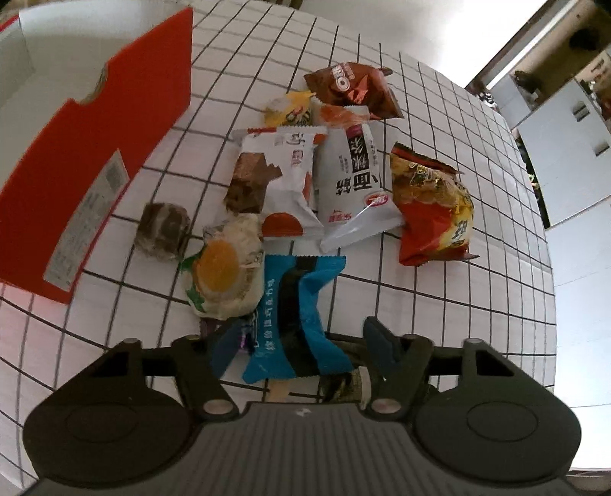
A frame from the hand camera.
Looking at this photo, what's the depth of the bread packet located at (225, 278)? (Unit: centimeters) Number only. 15.9
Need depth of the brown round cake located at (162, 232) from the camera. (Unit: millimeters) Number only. 162
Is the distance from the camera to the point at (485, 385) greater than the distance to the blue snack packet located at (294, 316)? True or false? False.
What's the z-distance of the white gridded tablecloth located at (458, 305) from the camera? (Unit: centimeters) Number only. 24.2
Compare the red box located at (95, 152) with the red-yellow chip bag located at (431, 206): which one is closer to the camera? red box
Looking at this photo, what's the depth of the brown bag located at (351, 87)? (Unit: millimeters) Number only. 224
